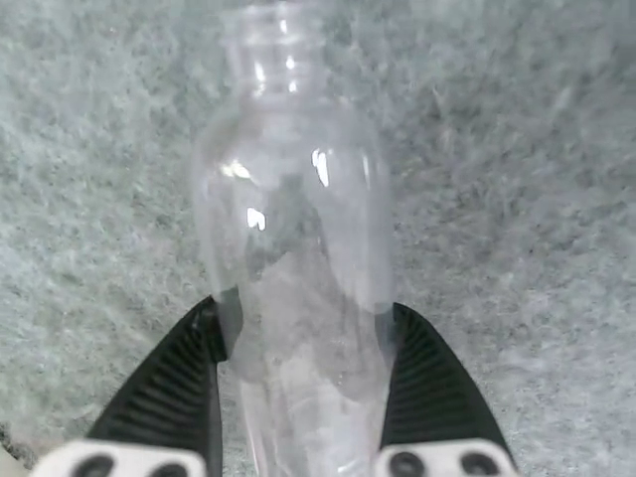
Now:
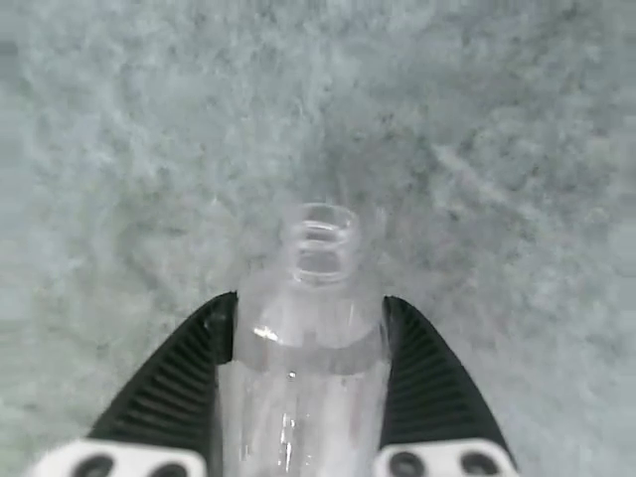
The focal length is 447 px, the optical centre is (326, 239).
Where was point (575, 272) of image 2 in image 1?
out of view
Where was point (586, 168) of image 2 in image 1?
out of view
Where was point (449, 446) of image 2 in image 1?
on the gripper
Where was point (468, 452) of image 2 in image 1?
on the gripper
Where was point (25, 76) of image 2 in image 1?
out of view
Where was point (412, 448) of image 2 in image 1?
on the gripper
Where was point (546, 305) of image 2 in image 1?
out of view
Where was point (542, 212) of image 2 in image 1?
out of view
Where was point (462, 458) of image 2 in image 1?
on the gripper
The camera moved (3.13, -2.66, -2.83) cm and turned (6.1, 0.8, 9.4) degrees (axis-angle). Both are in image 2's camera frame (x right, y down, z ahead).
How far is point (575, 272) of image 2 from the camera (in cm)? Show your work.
Same point in image 1: out of view, so can't triangulate
Depth ≈ 15.5 cm
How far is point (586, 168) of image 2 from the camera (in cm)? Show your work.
Same point in image 1: out of view, so can't triangulate
Depth ≈ 13.9 cm
